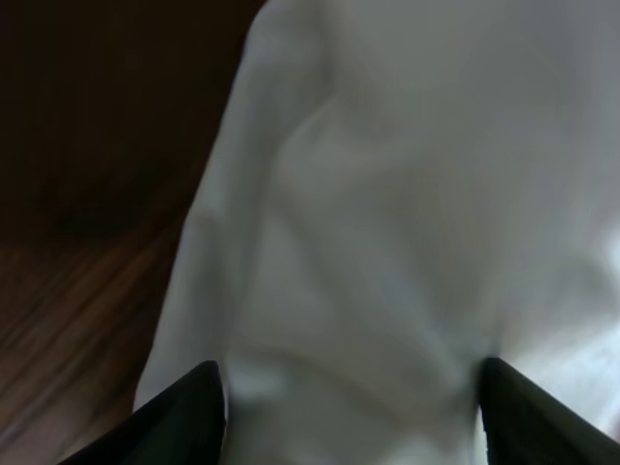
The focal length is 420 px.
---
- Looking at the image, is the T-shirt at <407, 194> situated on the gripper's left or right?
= right
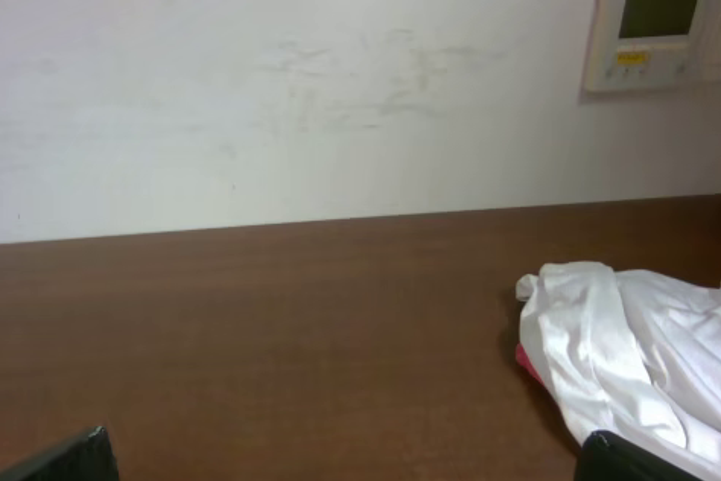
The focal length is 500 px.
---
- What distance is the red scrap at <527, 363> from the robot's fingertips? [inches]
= 11.4
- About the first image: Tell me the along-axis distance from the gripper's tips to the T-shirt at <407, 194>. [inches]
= 2.3
